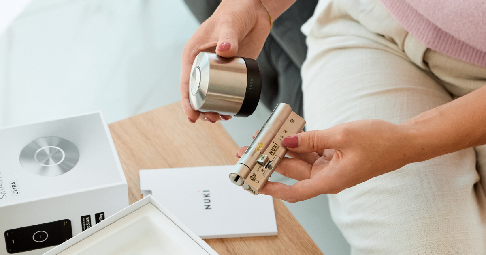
Operator: Tell me the width of the brushed metal lock top in the real world. Don't use digits.
Robot: five centimetres
Operator: Estimate the actual length of the smart lock black band. Don't use digits.
Robot: five centimetres
Operator: So which is further, the white booklet or the brushed metal lock top?
Robot: the white booklet
Operator: What's the span of the white booklet along its longest direction? Don't use digits.
Robot: sixteen centimetres
